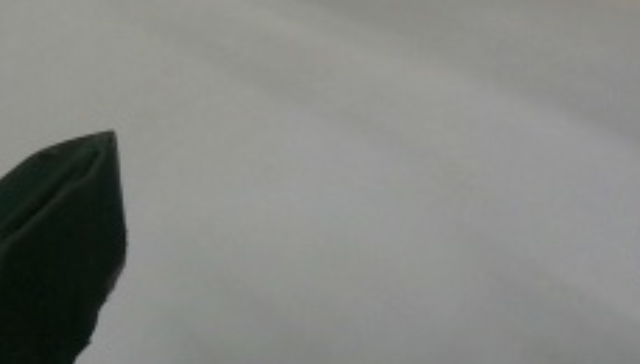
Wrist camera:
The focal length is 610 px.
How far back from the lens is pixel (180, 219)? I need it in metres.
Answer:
Roughly 0.204 metres.
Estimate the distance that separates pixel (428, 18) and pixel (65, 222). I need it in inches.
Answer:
Roughly 9.1 inches.
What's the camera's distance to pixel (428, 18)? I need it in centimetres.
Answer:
Roughly 27.4 centimetres.
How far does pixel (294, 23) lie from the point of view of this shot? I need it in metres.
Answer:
Roughly 0.279 metres.
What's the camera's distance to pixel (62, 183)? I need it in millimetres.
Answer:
Roughly 75 millimetres.
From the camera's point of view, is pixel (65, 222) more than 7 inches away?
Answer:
Nope.
